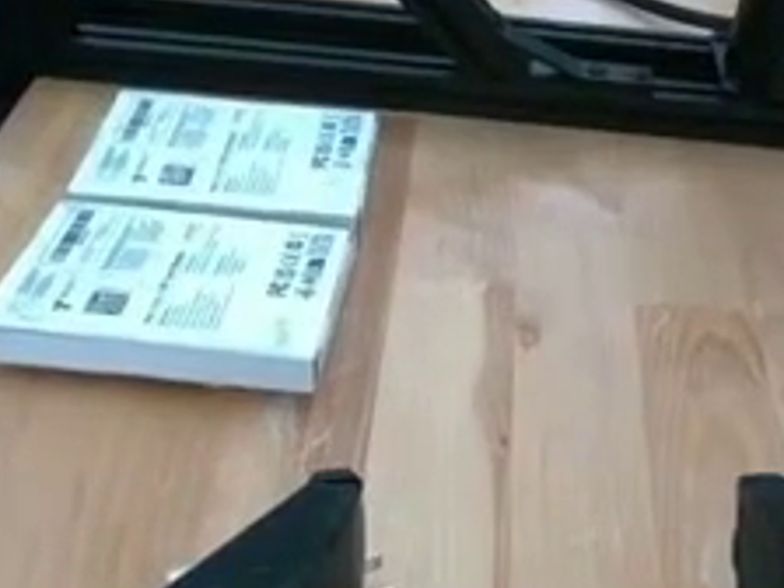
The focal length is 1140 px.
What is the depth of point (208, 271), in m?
0.405
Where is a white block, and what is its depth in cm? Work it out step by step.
Location: (162, 295)
Edge pixels: (6, 278), (336, 311)
Size in pixels = √((336 - 6)² + (311 - 278)²) = 332 px
Real size ≈ 11.5 cm
Distance = focal length × real size / size in pixels = 1140 × 11.5 / 332 = 39.5 cm
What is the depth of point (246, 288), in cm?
39.9
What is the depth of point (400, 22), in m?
0.562
